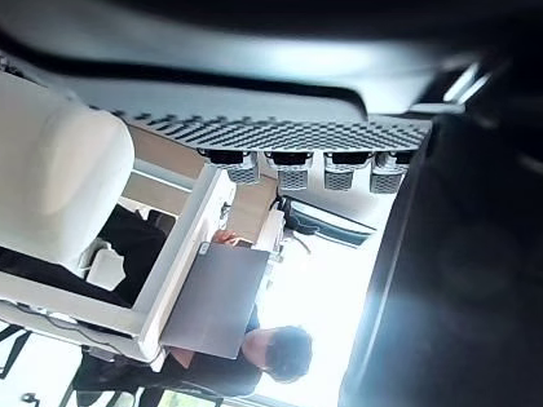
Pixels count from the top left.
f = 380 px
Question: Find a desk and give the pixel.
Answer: (180,251)

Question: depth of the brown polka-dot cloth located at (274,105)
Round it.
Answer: This image doesn't seem to have a brown polka-dot cloth in it.

